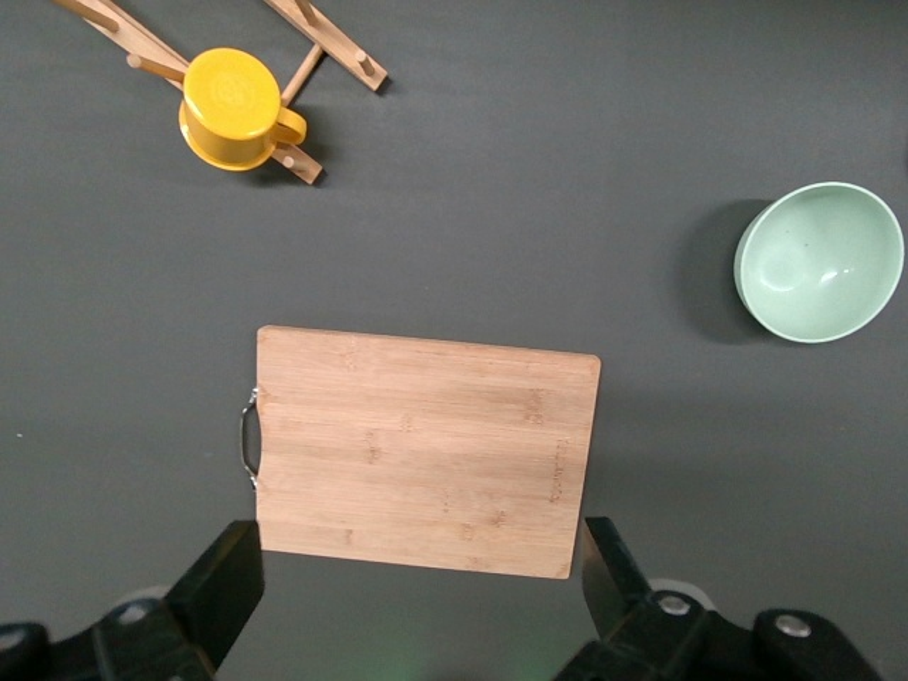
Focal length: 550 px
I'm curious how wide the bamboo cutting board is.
0.324 m
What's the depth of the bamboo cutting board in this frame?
0.547 m
